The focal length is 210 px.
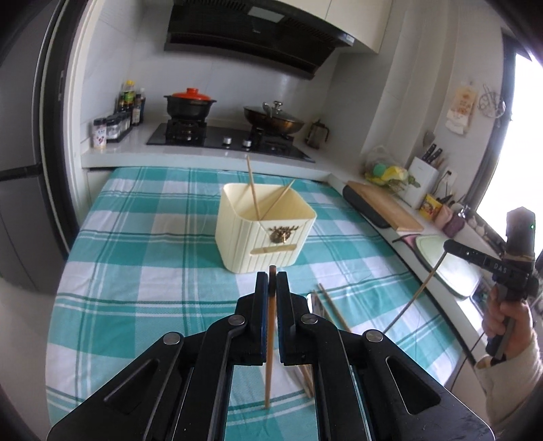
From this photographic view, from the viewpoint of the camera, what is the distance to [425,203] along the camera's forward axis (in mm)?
879

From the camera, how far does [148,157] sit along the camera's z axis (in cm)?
59.9

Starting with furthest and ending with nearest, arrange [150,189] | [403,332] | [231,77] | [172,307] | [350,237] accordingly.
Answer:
1. [231,77]
2. [350,237]
3. [150,189]
4. [403,332]
5. [172,307]

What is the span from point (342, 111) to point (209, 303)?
1250mm

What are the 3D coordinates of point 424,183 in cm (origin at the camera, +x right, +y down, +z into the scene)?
(78.2, -21.1, 83.4)

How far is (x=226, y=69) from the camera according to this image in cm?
93.9

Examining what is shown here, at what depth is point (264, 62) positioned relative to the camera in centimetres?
91.2

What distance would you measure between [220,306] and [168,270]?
4.60 inches

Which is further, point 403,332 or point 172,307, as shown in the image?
point 403,332

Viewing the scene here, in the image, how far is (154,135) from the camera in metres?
0.74

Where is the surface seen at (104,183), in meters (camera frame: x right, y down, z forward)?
(-0.609, -0.153, 0.585)

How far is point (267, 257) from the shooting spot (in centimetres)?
39.2

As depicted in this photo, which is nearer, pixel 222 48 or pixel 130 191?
pixel 130 191

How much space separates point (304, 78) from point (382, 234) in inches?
43.01

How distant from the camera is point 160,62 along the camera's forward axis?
774mm

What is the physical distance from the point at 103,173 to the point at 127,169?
0.11 meters

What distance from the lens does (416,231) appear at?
0.64m

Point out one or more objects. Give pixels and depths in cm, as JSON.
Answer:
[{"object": "cream ribbed box", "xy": [261, 234], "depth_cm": 34.4}, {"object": "cloth", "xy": [136, 271], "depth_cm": 31.5}]
